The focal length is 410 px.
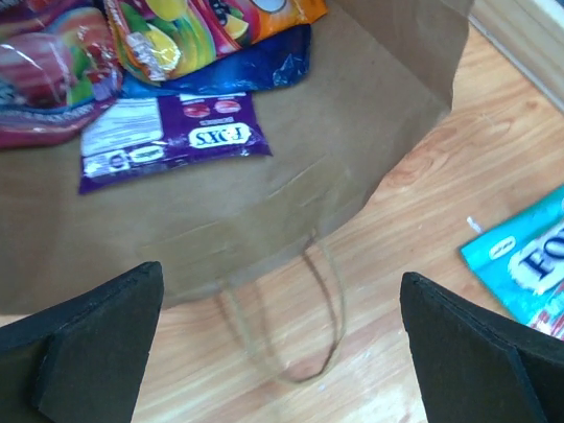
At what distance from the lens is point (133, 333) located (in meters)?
0.121

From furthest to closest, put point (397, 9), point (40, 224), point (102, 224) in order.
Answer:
point (102, 224) → point (40, 224) → point (397, 9)

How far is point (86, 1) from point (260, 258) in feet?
0.685

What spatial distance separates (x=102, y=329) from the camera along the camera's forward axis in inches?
3.96

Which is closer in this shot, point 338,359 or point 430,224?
point 338,359

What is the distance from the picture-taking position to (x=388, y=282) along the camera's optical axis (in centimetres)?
29.9

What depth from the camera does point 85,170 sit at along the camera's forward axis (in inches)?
11.44

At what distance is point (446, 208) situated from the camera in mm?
322

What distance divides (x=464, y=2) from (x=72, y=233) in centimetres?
25.6

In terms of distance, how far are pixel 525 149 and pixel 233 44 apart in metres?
0.258

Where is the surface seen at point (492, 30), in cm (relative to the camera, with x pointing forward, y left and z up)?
(37.3, -19.1, 16.4)

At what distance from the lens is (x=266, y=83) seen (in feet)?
1.032

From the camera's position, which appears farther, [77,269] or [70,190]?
[70,190]

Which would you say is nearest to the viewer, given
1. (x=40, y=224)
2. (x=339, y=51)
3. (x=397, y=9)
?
(x=397, y=9)

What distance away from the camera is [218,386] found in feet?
0.871

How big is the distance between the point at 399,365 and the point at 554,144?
236mm

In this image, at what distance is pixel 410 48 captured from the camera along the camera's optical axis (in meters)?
0.239

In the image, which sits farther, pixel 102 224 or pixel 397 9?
pixel 102 224

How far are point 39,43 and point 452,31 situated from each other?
10.06 inches

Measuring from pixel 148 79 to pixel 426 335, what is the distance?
260 mm

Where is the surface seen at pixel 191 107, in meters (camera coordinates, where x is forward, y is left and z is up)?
(0.307, 0.067, 0.078)

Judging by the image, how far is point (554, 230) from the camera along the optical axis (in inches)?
12.04

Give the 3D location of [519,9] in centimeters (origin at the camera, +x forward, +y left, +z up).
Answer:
(34.3, -19.8, 16.8)
